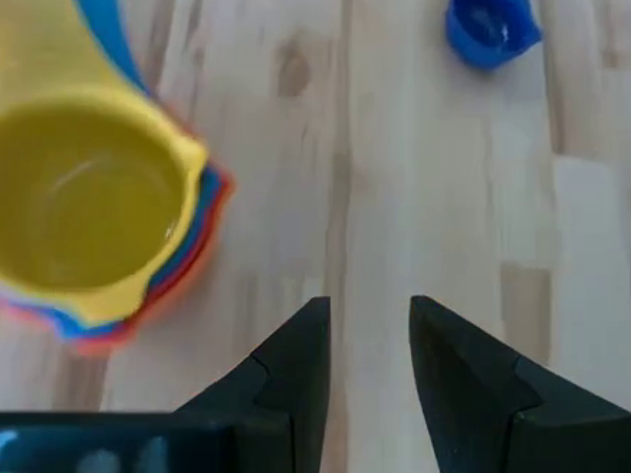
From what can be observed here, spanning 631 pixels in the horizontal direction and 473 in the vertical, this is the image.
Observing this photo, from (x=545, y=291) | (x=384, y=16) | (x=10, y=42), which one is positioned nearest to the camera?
(x=10, y=42)

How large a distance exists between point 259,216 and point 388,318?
0.258 ft

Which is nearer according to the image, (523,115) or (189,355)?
(189,355)

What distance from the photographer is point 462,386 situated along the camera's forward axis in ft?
0.242

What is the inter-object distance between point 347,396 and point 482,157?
0.491 feet

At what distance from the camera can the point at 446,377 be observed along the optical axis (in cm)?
8.1

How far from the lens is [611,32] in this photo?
1.017 ft

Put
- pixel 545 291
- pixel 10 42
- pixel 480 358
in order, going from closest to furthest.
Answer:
1. pixel 480 358
2. pixel 10 42
3. pixel 545 291

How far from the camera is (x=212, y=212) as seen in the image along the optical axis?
0.160 meters

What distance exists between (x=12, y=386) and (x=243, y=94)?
0.537 ft

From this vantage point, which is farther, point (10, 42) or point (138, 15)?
point (138, 15)

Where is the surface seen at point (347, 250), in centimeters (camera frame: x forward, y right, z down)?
(22.7, 1.6, 0.7)

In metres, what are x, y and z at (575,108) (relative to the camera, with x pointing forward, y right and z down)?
(0.284, 0.163, -0.080)

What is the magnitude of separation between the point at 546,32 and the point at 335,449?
0.284 meters

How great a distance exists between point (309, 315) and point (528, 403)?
45 millimetres

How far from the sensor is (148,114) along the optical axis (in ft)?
0.517

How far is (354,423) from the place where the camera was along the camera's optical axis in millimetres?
206

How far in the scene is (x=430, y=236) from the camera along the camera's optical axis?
0.783 feet

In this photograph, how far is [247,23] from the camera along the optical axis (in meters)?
0.251

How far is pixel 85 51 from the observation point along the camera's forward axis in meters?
0.161

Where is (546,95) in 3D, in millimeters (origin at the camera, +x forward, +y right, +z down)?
(282, 143, -87)

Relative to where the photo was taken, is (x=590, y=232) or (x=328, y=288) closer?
(x=328, y=288)

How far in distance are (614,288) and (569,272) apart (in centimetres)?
2.9
